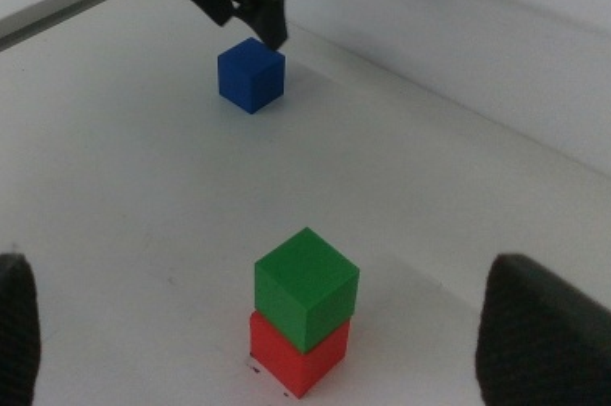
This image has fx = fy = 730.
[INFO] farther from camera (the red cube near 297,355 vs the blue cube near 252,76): blue cube
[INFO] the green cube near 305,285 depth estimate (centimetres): 46
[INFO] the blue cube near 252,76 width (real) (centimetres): 7
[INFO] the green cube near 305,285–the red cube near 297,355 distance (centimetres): 6
